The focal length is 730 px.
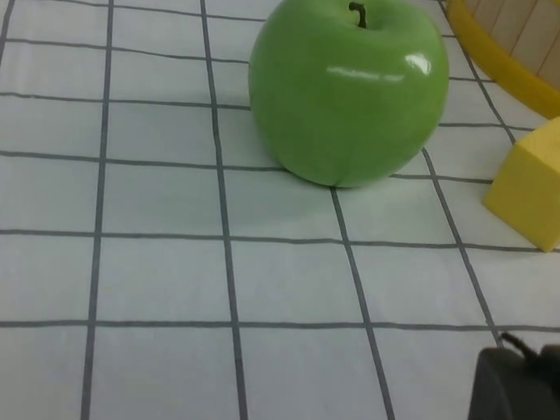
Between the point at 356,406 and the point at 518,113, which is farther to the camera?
the point at 518,113

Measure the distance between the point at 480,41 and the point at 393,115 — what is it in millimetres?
150

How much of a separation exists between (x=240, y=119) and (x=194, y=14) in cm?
8.5

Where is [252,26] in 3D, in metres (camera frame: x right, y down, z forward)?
(-0.014, -0.096, 0.382)

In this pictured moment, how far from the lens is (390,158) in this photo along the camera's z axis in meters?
0.285

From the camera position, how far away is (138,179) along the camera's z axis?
286 mm

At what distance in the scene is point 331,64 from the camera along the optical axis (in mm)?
261

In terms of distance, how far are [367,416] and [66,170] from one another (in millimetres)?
146

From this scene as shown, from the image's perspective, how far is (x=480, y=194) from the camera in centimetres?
32.2

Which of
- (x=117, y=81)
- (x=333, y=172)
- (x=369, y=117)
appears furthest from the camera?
(x=117, y=81)

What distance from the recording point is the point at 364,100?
0.264 m

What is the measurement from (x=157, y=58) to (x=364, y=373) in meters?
0.183

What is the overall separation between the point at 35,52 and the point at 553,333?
24.8cm

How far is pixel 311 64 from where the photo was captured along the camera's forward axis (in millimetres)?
263

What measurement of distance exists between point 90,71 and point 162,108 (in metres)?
0.039

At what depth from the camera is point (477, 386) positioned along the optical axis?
0.379ft

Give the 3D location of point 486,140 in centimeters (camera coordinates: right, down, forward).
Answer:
(9.7, -3.3, 35.1)

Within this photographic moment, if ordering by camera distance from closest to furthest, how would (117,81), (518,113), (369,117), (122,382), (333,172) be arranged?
(122,382) → (369,117) → (333,172) → (117,81) → (518,113)

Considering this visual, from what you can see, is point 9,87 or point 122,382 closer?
point 122,382

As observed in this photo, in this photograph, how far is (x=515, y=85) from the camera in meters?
0.379

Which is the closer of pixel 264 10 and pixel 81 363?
pixel 81 363

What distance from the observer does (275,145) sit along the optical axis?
29.3cm

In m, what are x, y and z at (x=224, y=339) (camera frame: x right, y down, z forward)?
(-0.019, 0.043, 0.242)
